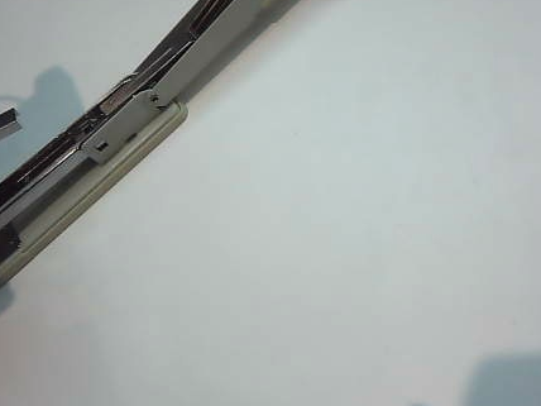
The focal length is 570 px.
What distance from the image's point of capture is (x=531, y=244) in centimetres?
24.3

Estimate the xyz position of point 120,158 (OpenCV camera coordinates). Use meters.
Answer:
(-0.088, -0.026, 0.336)

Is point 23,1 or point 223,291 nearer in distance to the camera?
point 223,291

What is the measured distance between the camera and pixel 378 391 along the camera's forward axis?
0.243m

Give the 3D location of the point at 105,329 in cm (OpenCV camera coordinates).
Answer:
(-8.8, 6.8, 30.5)

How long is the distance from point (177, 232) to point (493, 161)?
0.163 m

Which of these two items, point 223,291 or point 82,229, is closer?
point 223,291

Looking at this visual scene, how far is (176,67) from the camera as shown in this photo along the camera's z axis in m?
0.321

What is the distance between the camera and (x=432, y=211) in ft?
0.867

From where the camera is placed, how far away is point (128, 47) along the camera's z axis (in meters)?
0.382

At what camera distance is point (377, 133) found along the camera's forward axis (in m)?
0.290

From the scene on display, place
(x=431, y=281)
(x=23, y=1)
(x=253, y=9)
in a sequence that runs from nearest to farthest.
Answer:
(x=431, y=281), (x=253, y=9), (x=23, y=1)

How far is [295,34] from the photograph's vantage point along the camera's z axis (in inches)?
13.14

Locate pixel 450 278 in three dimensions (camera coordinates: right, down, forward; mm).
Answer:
(78, 33, 250)

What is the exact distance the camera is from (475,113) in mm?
275

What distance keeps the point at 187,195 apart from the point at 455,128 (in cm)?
14.4

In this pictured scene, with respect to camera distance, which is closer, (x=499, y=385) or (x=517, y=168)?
(x=499, y=385)

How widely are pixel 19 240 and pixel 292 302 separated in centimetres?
17.4

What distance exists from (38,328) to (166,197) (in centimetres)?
10.3

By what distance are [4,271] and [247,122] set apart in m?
0.168

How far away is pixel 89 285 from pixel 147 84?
0.117 m

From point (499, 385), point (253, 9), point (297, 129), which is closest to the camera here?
point (499, 385)

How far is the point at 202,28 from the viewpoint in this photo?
12.87 inches
